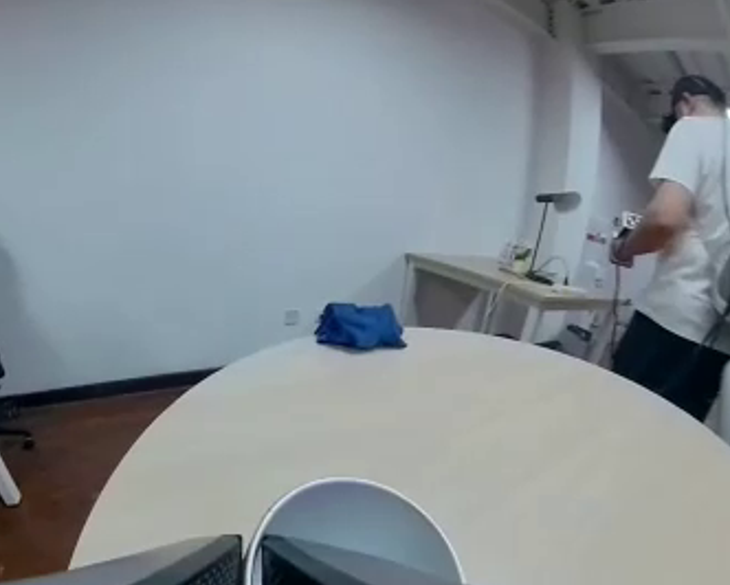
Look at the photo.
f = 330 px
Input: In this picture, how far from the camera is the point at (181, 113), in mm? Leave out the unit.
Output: 1336
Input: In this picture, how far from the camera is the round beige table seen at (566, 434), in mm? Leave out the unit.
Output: 401
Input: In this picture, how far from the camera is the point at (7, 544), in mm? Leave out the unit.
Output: 448
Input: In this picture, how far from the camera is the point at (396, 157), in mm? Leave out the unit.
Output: 1951
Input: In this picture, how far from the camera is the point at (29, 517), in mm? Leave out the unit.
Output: 572
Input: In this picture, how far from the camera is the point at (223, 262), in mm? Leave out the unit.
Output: 1573
